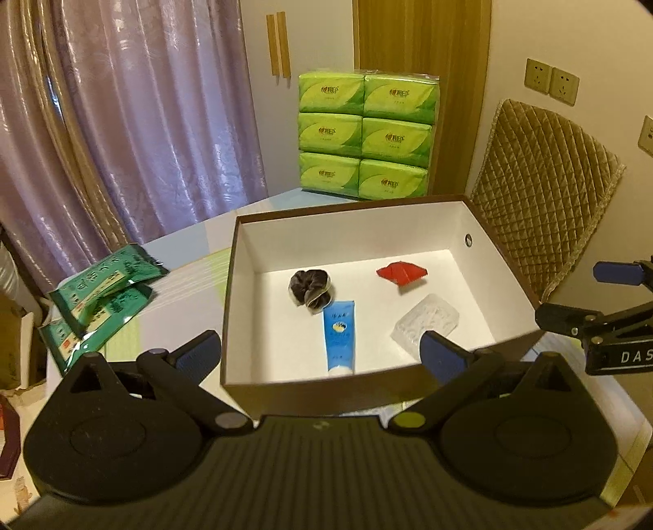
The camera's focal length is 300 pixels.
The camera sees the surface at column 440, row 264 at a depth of 47.0 cm.
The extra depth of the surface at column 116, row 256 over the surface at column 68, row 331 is 11.3 cm.
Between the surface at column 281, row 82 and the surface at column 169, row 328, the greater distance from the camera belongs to the surface at column 281, row 82.
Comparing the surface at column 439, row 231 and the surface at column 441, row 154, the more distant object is the surface at column 441, row 154.
